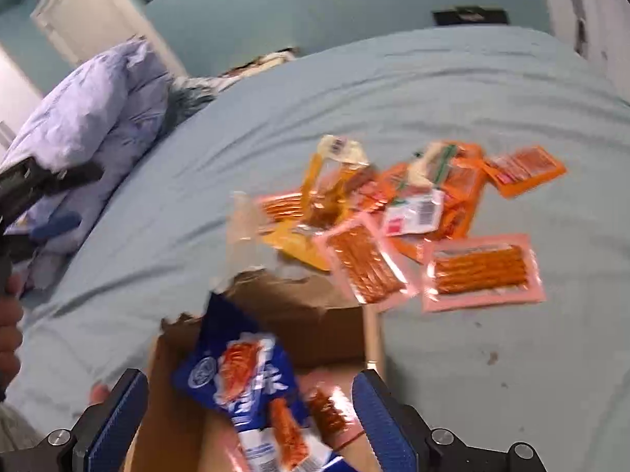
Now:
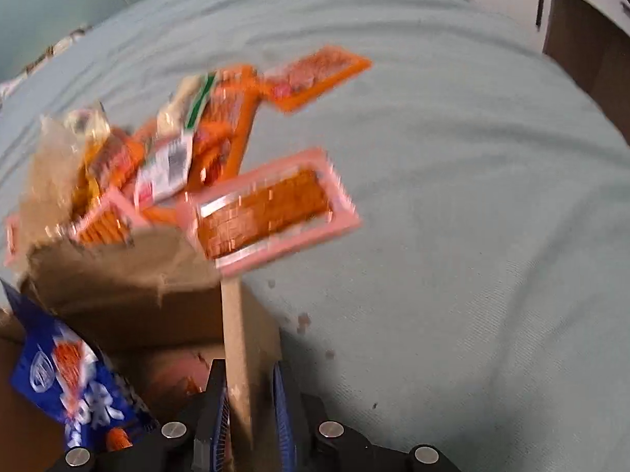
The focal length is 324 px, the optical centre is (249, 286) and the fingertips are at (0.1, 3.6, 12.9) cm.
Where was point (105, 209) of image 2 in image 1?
[354, 226]
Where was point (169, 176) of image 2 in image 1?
[420, 220]
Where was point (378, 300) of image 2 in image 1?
[546, 357]
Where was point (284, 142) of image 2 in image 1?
[502, 221]
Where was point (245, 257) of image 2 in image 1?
[464, 300]
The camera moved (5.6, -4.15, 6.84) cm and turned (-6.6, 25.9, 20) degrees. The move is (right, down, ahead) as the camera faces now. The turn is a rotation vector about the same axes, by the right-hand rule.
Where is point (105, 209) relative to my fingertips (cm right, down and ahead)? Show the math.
Same point in image 1: (354, 226)
Lens distortion: too large to triangulate
Estimated depth: about 27.2 cm
Right of the camera: about -13.3 cm
Down from the camera: about -7.1 cm
From the fingertips = (right, down, depth) - fingertips = (-13.3, -7.1, 27.2) - (0.1, 3.6, 12.9) = (-13.4, -10.7, 14.3) cm
Between the fingers? no
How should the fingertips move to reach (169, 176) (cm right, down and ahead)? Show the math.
Same point in image 1: (420, 220)
Lens distortion: too large to triangulate
Estimated depth: about 25.6 cm
Right of the camera: about -6.8 cm
Down from the camera: about -9.2 cm
From the fingertips = (right, down, depth) - fingertips = (-6.8, -9.2, 25.6) - (0.1, 3.6, 12.9) = (-6.9, -12.8, 12.7) cm
Between the fingers? no
